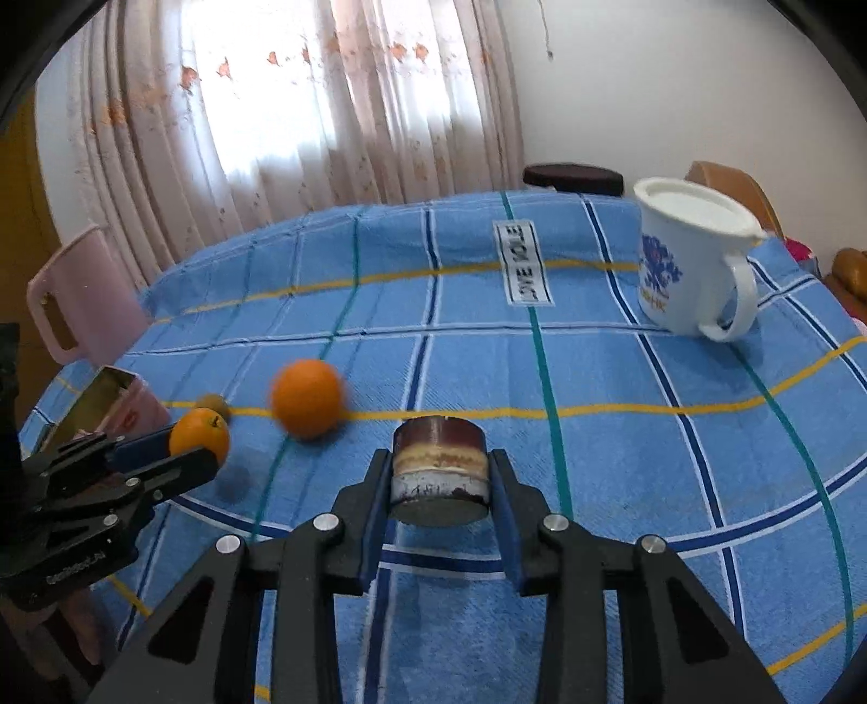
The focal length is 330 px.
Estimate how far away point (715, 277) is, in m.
0.149
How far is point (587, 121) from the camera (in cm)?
154.8
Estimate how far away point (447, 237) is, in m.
0.285
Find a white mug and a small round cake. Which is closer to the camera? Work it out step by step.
White mug: pixel (697, 233), depth ≈ 13.9 cm
Small round cake: pixel (440, 487), depth ≈ 9.5 cm
Compare the depths: 9.5 < 13.9
Answer: small round cake
